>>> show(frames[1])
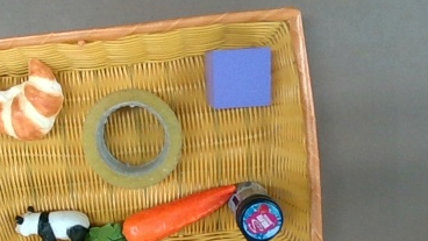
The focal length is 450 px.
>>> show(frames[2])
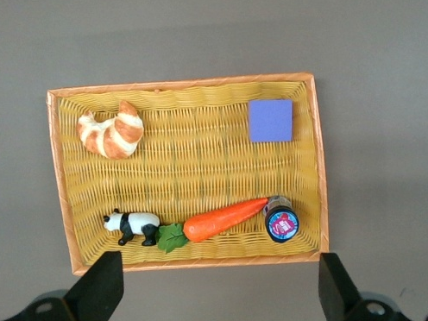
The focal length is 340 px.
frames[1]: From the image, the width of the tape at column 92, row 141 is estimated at 10.9 cm.
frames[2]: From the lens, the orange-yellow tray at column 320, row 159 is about 48.6 cm away.
